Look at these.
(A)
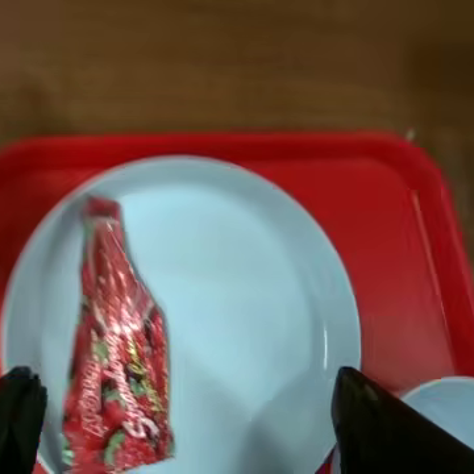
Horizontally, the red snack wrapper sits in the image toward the left.
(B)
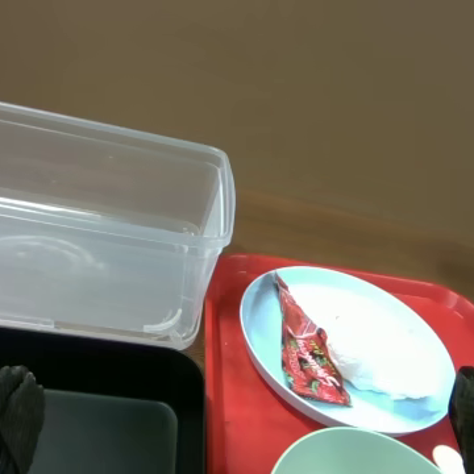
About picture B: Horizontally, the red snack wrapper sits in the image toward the right.
